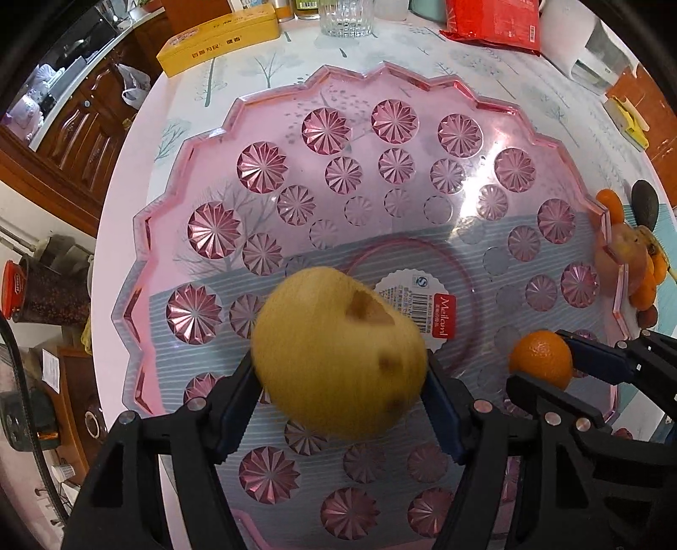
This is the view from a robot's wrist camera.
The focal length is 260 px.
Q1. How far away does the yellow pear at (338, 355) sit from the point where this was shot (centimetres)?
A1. 7.3 centimetres.

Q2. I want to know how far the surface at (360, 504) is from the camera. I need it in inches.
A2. 3.6 inches.

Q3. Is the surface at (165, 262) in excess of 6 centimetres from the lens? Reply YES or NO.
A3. YES.

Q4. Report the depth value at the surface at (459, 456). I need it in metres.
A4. 0.059 metres.

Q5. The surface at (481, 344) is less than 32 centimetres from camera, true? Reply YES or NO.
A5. YES.

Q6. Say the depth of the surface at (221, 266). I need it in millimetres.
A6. 123 millimetres.

